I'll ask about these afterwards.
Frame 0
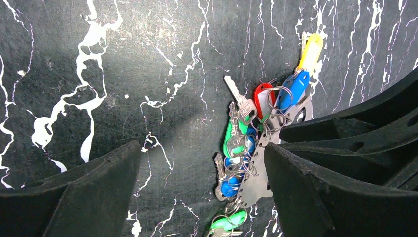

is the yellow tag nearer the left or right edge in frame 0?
right

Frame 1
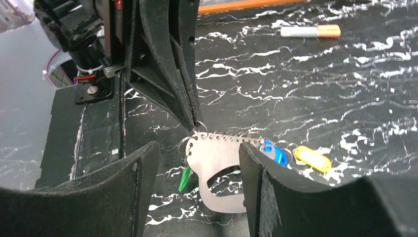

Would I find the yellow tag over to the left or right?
right

